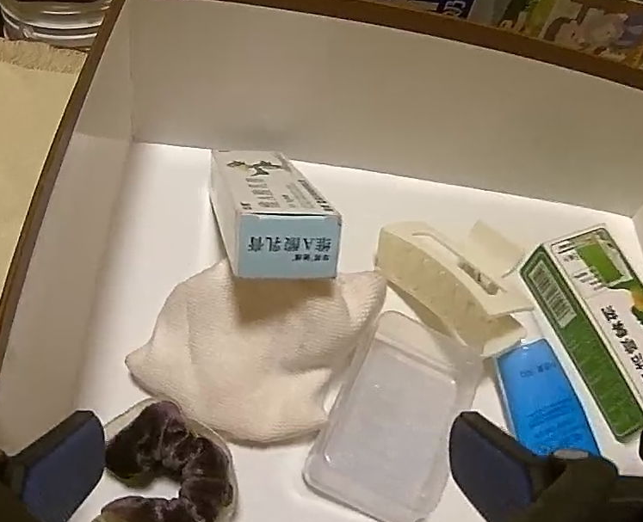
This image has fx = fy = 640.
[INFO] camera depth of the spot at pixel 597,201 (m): 0.397
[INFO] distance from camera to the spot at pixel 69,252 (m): 0.233
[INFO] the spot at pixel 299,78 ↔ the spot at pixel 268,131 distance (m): 0.043
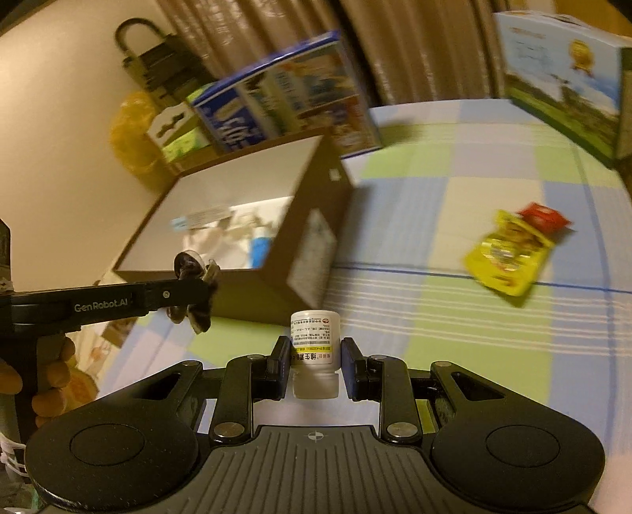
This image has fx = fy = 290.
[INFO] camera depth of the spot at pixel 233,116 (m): 0.456
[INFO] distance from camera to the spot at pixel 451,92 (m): 1.194
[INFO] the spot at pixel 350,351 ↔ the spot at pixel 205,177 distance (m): 0.513
